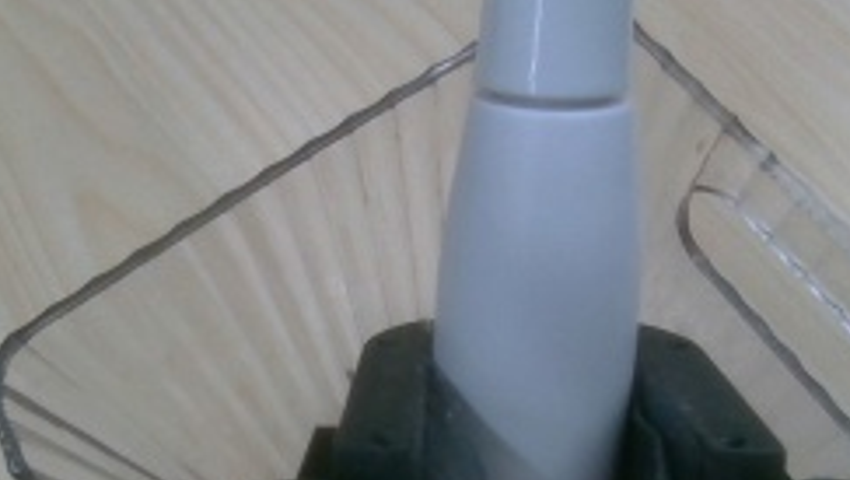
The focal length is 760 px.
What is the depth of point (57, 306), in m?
0.21
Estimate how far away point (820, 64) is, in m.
0.25
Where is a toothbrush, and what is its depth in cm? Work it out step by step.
Location: (540, 257)
Opposite edges: (435, 332), (634, 332)
Size in the image = 634 - 435 = 199 px
True size ≈ 2.3 cm
Depth = focal length × true size / size in the image = 760 × 2.3 / 199 = 8.8 cm
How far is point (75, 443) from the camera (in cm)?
19.2
